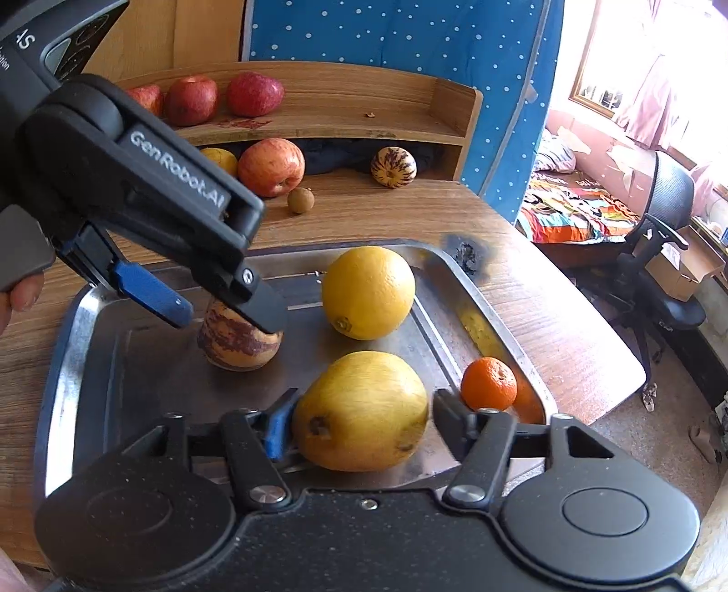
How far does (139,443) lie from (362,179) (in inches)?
15.65

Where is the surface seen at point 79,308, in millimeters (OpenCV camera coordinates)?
(-204, -4, 178)

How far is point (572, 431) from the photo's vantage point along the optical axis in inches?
3.13

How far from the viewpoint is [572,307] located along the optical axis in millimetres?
285

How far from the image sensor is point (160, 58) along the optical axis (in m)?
0.284

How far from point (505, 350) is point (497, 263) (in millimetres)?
128

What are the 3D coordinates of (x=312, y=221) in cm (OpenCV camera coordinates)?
(-5.3, -9.0, 31.8)

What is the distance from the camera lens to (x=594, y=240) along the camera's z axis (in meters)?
1.316

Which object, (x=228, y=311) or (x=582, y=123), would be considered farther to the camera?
(x=582, y=123)

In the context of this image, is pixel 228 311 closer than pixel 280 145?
Yes

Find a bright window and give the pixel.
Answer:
(637, 59)

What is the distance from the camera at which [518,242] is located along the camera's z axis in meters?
0.357

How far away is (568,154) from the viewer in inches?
75.37

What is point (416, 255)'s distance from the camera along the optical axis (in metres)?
0.285

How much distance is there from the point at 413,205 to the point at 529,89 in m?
0.320

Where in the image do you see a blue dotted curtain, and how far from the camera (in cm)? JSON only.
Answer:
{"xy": [410, 65], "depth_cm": 41.4}

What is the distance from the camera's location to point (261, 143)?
0.988 ft

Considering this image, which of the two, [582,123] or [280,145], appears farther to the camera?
[582,123]

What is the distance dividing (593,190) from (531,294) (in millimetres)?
2185
